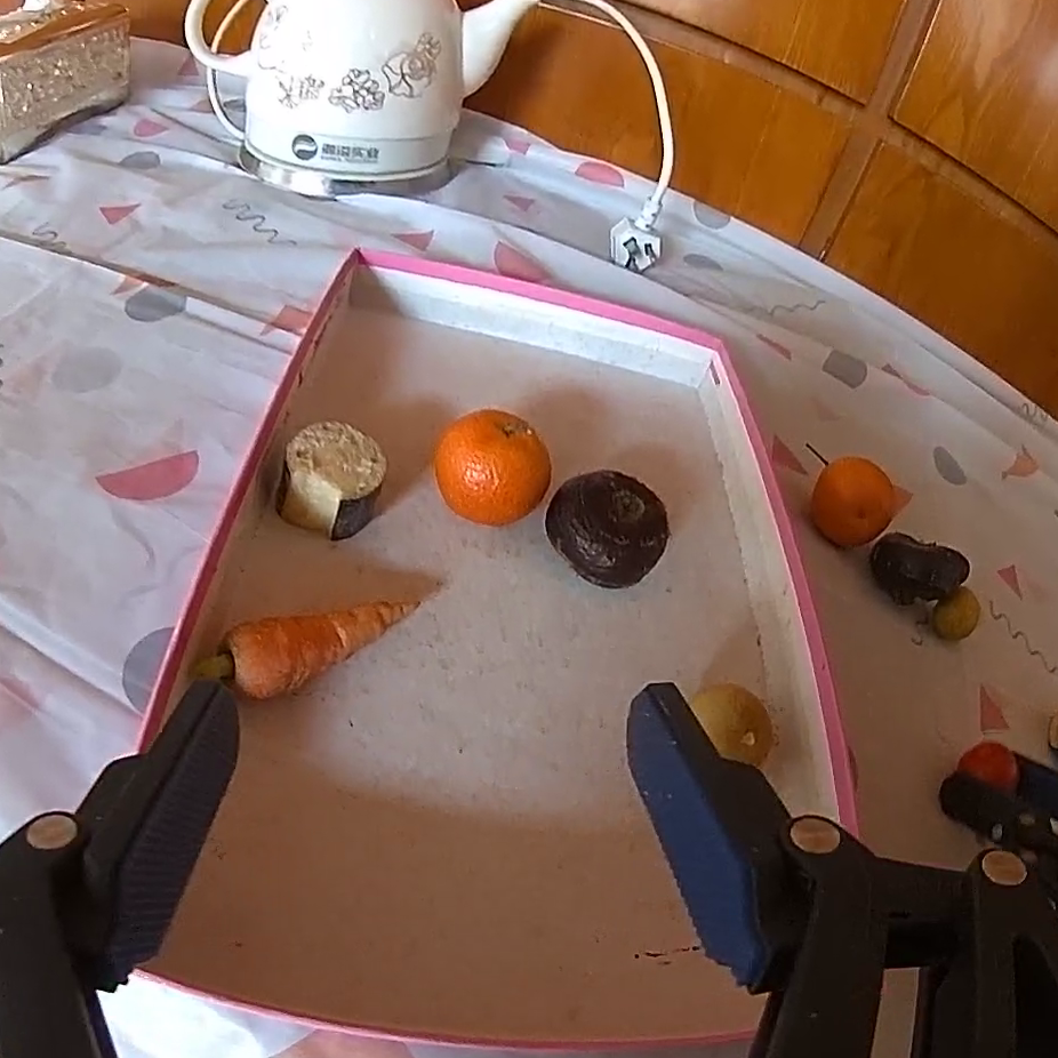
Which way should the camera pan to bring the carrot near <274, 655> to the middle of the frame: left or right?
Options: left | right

left

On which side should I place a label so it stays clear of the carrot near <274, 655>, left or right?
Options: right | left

right

